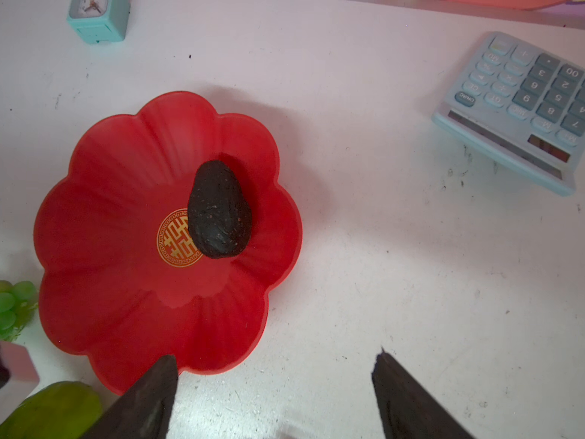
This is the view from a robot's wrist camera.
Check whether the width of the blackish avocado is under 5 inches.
Yes.

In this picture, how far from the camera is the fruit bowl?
10.3 inches.

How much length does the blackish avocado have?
3.5 inches.

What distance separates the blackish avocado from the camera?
8.6 inches.

